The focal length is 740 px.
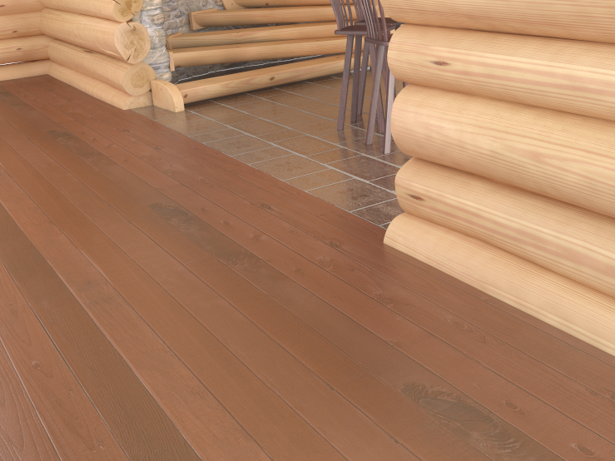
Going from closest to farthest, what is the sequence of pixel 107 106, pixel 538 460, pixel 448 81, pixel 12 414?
1. pixel 538 460
2. pixel 12 414
3. pixel 448 81
4. pixel 107 106

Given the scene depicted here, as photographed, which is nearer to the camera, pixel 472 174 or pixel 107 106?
pixel 472 174

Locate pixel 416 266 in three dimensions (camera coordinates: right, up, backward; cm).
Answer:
(56, -19, -382)

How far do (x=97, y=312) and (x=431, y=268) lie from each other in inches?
65.7

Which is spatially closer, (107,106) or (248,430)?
(248,430)

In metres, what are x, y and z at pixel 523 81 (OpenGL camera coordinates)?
(0.91, 0.63, -3.10)

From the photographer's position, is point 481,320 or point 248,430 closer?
point 248,430

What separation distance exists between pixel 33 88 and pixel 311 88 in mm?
3579

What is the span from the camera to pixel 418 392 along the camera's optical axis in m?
2.81

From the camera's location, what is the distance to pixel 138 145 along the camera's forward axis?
6376 millimetres

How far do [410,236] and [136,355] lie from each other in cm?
159

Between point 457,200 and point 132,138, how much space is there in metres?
3.80

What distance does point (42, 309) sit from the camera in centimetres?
362

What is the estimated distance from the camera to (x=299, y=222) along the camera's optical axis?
14.7 ft

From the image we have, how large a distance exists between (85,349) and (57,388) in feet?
0.94

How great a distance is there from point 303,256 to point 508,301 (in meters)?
1.15

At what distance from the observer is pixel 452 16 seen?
3.40m

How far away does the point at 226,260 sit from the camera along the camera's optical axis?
4.03 m

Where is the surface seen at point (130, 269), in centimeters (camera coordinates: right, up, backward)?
(-96, -21, -400)

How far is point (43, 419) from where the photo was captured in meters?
2.80

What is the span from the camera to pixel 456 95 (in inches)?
141

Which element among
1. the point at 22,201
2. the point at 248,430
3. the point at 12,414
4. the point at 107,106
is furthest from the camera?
the point at 107,106

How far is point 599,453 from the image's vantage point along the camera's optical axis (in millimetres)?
2431
